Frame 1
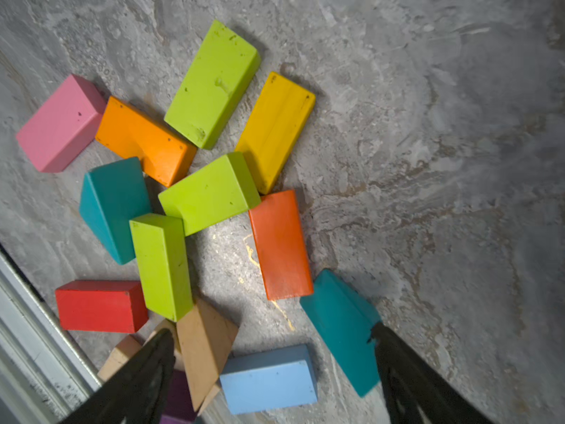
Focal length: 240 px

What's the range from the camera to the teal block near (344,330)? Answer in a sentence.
The distance from the camera to the teal block near (344,330) comes out to 13.5 centimetres.

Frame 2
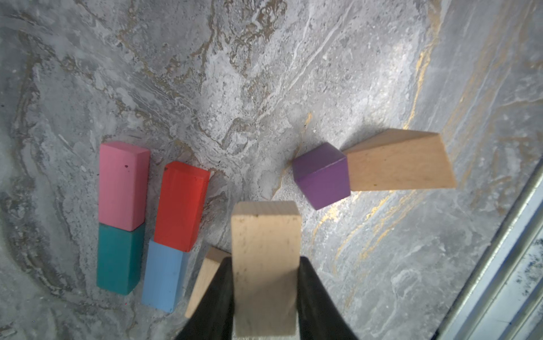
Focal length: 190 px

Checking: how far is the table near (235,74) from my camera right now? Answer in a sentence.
The distance from the camera to the table near (235,74) comes out to 12.9 centimetres.

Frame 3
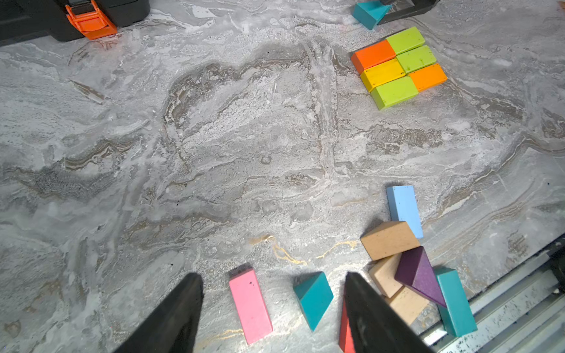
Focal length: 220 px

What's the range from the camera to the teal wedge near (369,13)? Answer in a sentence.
From where the picture was taken, the teal wedge near (369,13) is about 32.4 centimetres away.

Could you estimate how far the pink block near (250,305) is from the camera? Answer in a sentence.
The pink block near (250,305) is at a depth of 24.0 centimetres.

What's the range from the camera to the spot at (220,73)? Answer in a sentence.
The distance from the camera to the spot at (220,73) is 29.8 centimetres.

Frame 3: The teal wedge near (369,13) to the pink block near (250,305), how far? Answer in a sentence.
The distance of the teal wedge near (369,13) from the pink block near (250,305) is about 40.6 centimetres.

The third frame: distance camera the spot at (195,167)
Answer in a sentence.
By my estimate, the spot at (195,167) is 27.1 centimetres from the camera.

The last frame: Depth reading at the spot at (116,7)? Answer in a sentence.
The spot at (116,7) appears at a camera distance of 25.7 centimetres.

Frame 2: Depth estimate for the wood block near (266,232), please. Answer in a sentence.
The wood block near (266,232) lies at roughly 7.9 centimetres from the camera.

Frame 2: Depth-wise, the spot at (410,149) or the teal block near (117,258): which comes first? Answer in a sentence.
For the spot at (410,149) versus the teal block near (117,258), closer to the camera is the spot at (410,149).

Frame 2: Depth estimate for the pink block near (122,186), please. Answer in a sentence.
The distance between the lens and the pink block near (122,186) is 13.8 centimetres.

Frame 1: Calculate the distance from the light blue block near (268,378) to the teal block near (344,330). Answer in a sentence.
The actual distance between the light blue block near (268,378) and the teal block near (344,330) is close to 6.1 centimetres.

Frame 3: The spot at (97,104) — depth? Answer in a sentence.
The camera is separated from the spot at (97,104) by 26.7 centimetres.

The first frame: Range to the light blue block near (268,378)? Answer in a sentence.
By my estimate, the light blue block near (268,378) is 15.5 centimetres from the camera.

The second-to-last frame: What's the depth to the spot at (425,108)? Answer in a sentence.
From where the picture was taken, the spot at (425,108) is about 12.3 centimetres away.

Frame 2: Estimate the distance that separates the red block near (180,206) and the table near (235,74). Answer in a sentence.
A straight line from the red block near (180,206) to the table near (235,74) would be 9.6 centimetres long.

